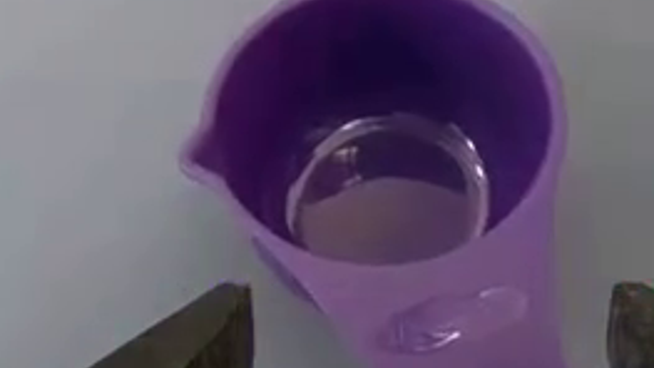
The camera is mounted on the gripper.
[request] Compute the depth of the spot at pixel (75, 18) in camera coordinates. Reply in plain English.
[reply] The camera sees the spot at pixel (75, 18) at a depth of 0.230 meters.
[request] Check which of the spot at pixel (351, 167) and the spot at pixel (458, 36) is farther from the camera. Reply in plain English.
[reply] Of the spot at pixel (351, 167) and the spot at pixel (458, 36), the one with the larger depth is the spot at pixel (351, 167).
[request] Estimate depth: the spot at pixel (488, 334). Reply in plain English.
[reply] Seen from the camera, the spot at pixel (488, 334) lies at a depth of 0.145 meters.
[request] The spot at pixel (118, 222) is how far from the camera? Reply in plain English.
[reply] Measured from the camera, the spot at pixel (118, 222) is 0.212 meters away.
